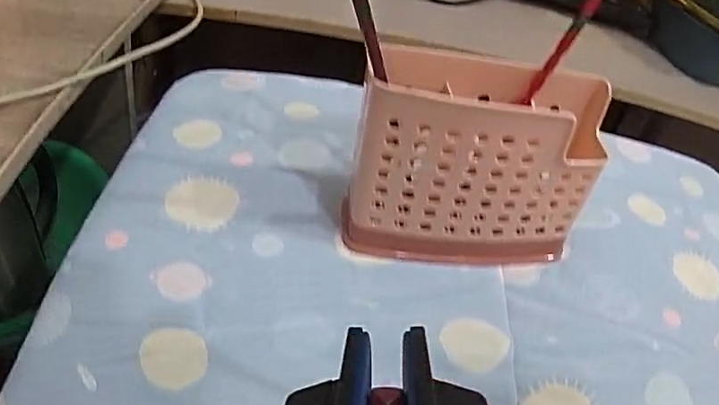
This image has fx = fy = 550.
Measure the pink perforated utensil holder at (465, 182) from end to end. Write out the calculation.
Actual size ≈ 15.4 cm
Endpoints: (463, 263), (493, 59)
Size in the image = √((493 - 463)² + (263 - 59)²) = 206 px
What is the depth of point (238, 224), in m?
0.41
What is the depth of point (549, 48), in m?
0.69
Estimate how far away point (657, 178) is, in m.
0.57
